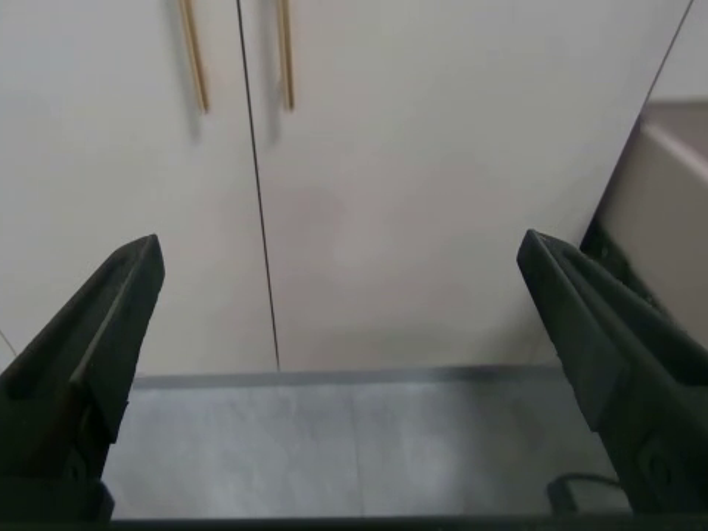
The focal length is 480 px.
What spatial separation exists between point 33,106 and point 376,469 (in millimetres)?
677

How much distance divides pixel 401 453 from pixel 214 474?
0.303 metres

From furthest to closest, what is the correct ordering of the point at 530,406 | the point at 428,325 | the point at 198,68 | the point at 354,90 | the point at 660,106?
the point at 530,406, the point at 428,325, the point at 660,106, the point at 354,90, the point at 198,68

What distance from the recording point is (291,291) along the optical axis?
0.652 meters

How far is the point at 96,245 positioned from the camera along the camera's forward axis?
56.1cm

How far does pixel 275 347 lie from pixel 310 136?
0.351 m

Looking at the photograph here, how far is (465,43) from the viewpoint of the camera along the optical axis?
0.459 m

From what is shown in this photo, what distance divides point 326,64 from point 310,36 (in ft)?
0.098

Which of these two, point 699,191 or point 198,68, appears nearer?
point 198,68

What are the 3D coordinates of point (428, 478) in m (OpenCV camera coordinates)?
(0.115, 0.334, 0.762)

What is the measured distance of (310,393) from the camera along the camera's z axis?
0.874 meters

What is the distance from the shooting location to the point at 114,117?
46.0 cm

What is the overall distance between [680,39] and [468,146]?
0.691 ft

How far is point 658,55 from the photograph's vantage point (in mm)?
492

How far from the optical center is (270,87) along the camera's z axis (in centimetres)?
46.3

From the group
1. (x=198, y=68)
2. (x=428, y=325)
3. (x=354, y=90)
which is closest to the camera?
(x=198, y=68)

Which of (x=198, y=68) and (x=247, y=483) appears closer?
(x=198, y=68)

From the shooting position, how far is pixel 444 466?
2.558ft

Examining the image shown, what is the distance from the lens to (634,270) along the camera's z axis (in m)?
0.586

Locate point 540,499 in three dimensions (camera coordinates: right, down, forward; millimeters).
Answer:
(281, 354, 749)

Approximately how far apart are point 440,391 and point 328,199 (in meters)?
0.485

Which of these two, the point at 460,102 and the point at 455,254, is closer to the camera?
the point at 460,102

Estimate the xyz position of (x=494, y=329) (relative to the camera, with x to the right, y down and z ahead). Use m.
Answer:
(0.210, 0.097, 0.749)
